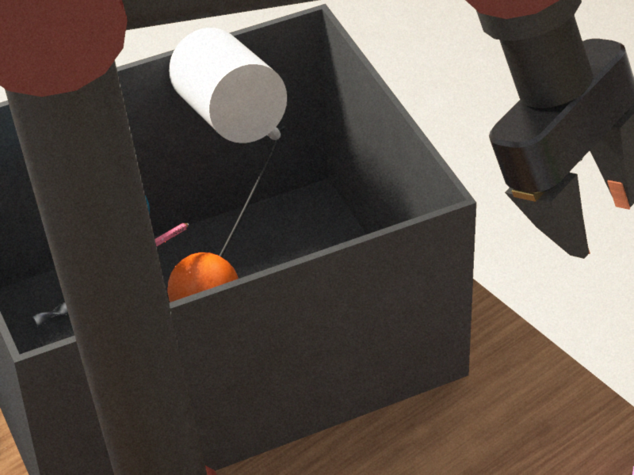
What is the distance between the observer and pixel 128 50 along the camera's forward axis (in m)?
2.99

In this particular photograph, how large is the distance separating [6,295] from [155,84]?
10.21 inches

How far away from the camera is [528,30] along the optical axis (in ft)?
3.66

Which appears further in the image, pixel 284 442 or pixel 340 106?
pixel 340 106

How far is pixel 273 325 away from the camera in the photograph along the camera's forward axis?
4.804 ft

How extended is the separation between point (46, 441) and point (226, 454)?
18.1 cm

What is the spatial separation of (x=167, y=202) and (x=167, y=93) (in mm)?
135

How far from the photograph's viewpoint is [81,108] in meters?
1.02

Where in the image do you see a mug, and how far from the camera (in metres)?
(228, 85), 1.540 metres

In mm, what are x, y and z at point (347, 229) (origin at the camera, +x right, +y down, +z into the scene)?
(30, -8, 1762)

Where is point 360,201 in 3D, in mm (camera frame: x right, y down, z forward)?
(42, -35, 1741)

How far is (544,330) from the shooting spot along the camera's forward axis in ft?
8.25

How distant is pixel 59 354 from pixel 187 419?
0.17 m

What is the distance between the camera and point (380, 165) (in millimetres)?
1649

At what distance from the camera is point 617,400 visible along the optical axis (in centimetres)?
160.1

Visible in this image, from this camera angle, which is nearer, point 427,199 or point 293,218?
point 427,199

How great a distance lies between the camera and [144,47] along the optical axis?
9.818 feet

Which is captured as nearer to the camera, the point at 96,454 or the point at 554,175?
the point at 554,175
